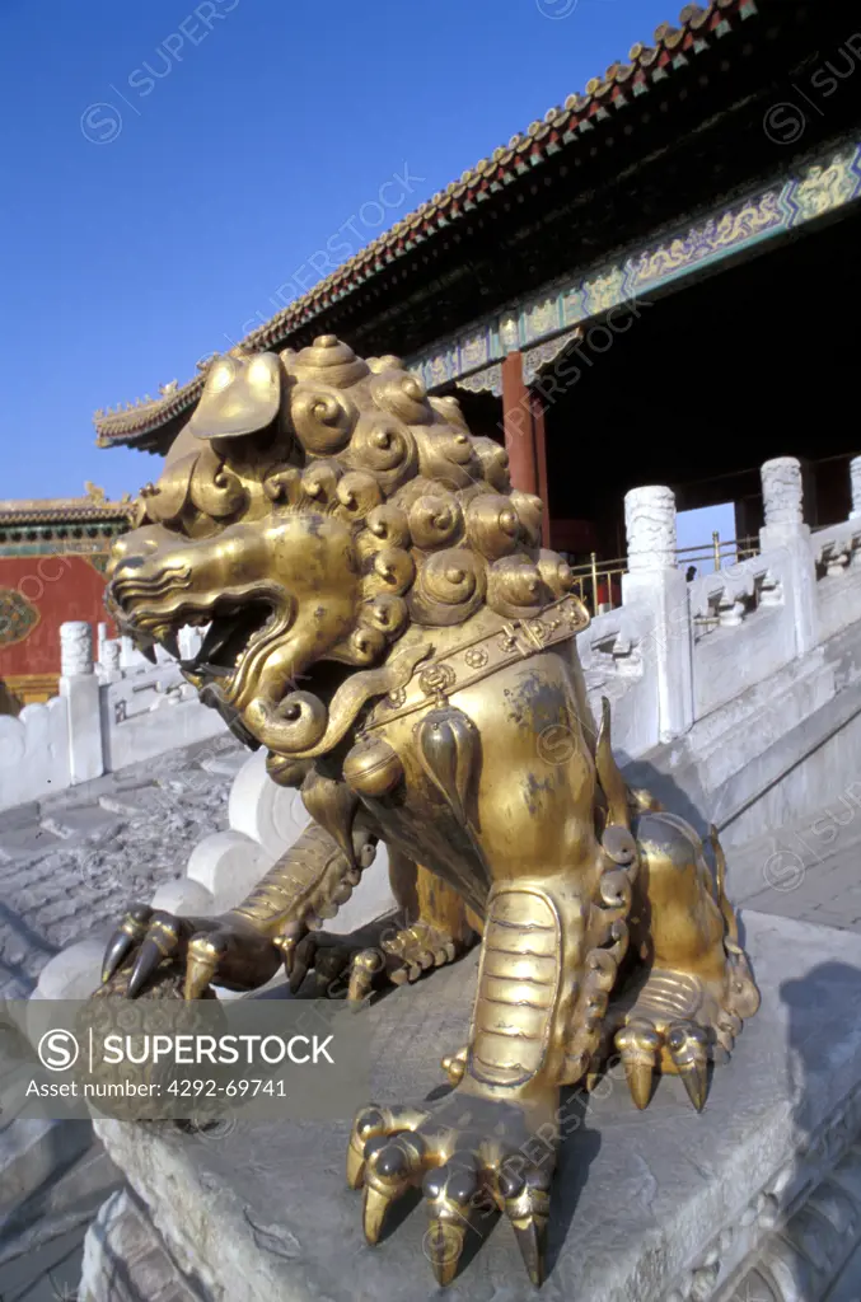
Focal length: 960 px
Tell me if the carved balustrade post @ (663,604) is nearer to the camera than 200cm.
No.
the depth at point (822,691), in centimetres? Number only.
539.8
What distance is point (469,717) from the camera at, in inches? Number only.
66.8
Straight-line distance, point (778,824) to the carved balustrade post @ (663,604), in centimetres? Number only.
135.3
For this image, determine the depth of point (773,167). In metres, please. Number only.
6.725
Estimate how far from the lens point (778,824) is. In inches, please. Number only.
199.3
